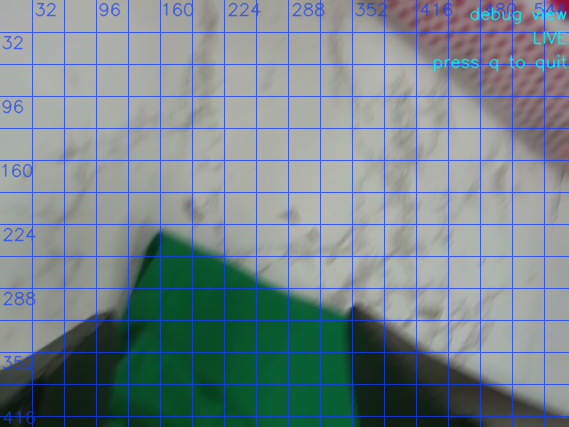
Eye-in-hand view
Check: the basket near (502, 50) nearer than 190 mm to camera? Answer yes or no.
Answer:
No
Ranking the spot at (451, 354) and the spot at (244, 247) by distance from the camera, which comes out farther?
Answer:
The spot at (451, 354)
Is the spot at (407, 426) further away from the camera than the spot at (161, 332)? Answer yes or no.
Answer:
No
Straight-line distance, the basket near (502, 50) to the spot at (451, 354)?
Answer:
207 mm
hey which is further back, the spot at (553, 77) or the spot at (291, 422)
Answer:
The spot at (553, 77)
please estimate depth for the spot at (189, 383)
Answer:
268 mm
